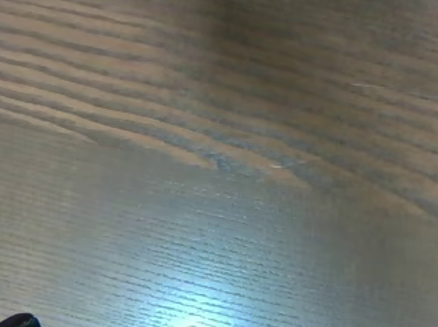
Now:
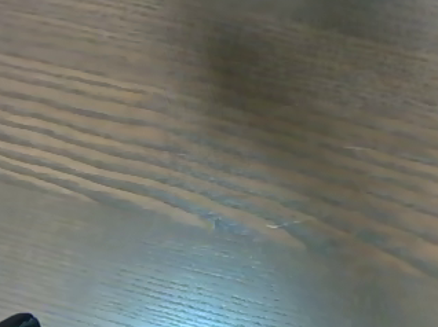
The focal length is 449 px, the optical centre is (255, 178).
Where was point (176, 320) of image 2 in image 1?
[178, 261]
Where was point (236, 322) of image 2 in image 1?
[239, 263]
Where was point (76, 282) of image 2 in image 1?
[76, 223]
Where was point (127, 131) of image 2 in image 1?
[124, 67]
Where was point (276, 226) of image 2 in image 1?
[280, 166]
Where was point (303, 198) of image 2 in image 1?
[308, 137]
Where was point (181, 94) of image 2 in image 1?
[180, 27]
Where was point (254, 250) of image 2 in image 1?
[257, 191]
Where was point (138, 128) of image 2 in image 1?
[136, 64]
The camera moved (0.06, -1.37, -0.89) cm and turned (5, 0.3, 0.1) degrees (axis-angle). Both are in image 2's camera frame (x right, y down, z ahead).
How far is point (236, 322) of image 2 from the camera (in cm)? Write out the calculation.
Same point in image 1: (239, 263)
Lens distortion: small
Corrected for the turn = (239, 263) rotated by (-5, -0.3, -0.1) degrees = (236, 304)
Shift in y = 304 - 322 = -18 px
Pixels from centre = 304 - 178 = 126 px
Depth = (focal length * move down - pixels from centre * move ahead) / shift = (449 * (-1.37) - 126 * (-0.89)) / (-18) = (-615.13 - (-112.14)) / (-18) = -502.99 / (-18) = 27.9 cm
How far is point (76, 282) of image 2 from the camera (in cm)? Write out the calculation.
Same point in image 1: (76, 223)
Lens distortion: small
Corrected for the turn = (76, 223) rotated by (-5, -0.3, -0.1) degrees = (71, 263)
Shift in y = 263 - 282 = -19 px
Pixels from centre = 263 - 178 = 85 px
Depth = (focal length * move down - pixels from centre * move ahead) / shift = (449 * (-1.37) - 85 * (-0.89)) / (-19) = (-615.13 - (-75.65)) / (-19) = -539.48 / (-19) = 28.4 cm
